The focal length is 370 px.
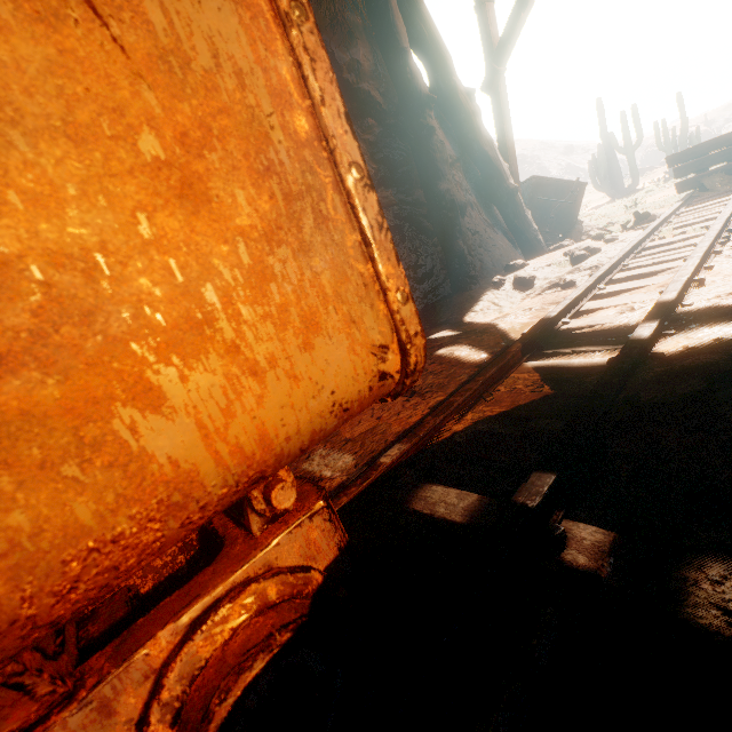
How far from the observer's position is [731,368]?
1.43 meters

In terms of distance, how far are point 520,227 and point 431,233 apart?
181 centimetres

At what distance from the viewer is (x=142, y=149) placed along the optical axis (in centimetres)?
43

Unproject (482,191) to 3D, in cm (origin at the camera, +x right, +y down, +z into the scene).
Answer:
(188, -283, 594)

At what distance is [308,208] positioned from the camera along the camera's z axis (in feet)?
1.86

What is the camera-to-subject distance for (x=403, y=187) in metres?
4.91

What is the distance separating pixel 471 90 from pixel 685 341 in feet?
16.1

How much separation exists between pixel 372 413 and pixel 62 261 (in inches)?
84.8

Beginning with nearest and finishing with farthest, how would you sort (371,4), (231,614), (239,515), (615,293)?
(231,614) < (239,515) < (615,293) < (371,4)

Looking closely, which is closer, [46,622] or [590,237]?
[46,622]

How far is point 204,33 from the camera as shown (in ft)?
1.58

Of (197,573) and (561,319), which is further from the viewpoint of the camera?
(561,319)

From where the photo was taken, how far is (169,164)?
1.47 feet

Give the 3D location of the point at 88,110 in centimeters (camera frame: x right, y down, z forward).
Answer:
(-30, -28, 40)

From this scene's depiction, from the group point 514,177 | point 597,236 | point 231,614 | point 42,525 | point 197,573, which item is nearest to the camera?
point 42,525

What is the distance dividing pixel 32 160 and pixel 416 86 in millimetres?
5321

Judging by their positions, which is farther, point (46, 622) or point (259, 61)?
point (259, 61)

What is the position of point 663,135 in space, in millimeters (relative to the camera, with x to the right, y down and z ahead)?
(15175, -11738, 18641)

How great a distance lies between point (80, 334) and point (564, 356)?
250 centimetres

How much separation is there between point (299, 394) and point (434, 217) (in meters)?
4.95

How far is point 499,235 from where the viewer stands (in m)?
5.82

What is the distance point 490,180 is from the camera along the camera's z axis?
5691mm

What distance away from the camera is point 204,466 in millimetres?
467
